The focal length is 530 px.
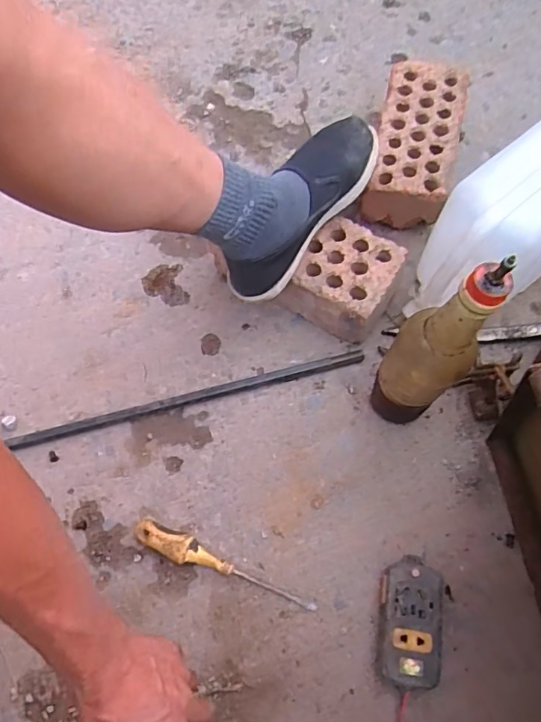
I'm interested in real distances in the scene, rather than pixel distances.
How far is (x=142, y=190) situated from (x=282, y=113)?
22.35 inches

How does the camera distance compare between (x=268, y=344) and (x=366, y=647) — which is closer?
(x=366, y=647)

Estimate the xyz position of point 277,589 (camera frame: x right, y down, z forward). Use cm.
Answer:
(0.8, 25.4, 59.2)

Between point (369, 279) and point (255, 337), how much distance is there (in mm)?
172

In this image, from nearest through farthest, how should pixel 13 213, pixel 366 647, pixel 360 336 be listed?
pixel 366 647 → pixel 360 336 → pixel 13 213

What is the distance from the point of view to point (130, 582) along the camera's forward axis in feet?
1.969

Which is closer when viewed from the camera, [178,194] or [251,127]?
[178,194]

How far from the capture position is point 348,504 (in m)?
0.623

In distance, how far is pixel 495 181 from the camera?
0.552m

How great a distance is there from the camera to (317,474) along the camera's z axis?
0.638m

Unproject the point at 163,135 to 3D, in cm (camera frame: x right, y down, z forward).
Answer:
(-8.6, -18.0, 42.5)

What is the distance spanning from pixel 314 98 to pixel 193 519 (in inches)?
28.41

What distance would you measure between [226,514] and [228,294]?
0.977 feet

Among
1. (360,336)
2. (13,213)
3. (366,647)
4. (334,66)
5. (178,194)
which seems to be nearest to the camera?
(178,194)

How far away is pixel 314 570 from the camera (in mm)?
597

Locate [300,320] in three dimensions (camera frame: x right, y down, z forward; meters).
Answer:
(0.040, -0.055, 0.718)

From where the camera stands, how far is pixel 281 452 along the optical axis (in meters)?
0.649

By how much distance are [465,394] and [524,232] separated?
0.714ft

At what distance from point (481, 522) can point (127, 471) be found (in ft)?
1.390

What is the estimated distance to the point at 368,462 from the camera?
25.25 inches

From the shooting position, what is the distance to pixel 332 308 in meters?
0.648

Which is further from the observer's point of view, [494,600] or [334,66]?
[334,66]

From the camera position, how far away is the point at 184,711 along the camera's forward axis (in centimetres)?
43.6
